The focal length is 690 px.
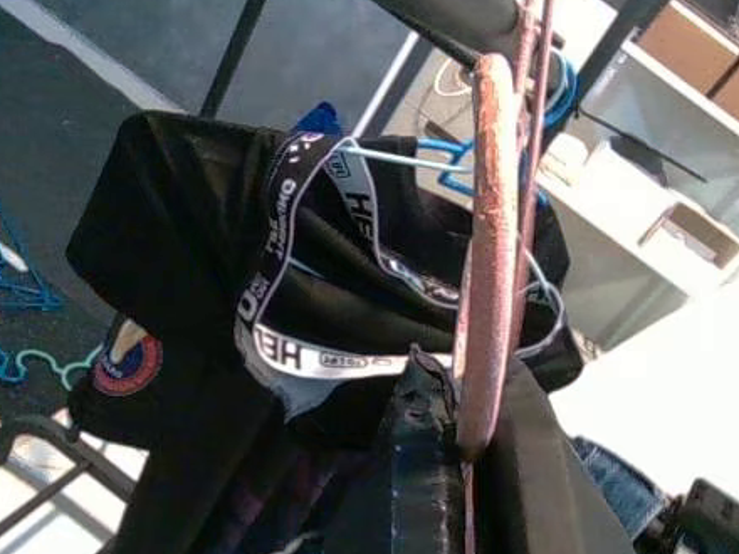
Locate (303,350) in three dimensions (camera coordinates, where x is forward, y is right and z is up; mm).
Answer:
(465, -45, -50)

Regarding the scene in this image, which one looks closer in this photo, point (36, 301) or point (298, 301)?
point (298, 301)

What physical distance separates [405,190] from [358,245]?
6.5cm

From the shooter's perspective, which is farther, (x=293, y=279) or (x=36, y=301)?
(x=36, y=301)

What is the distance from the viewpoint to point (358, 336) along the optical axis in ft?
1.55

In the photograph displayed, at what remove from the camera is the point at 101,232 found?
460 mm

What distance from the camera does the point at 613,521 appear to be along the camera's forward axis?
0.215ft

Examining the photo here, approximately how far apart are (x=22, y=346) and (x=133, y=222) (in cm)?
75.1

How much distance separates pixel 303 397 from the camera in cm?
46.6

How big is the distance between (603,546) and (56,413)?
42.80 inches

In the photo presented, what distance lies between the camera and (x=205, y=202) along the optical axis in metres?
0.44

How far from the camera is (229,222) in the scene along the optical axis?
0.45 m

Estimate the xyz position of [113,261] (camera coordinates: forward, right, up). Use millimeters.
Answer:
(461, -171, 10)

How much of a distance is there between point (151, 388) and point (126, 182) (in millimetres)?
166

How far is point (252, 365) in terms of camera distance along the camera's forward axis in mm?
472

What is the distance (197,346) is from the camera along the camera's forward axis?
492mm
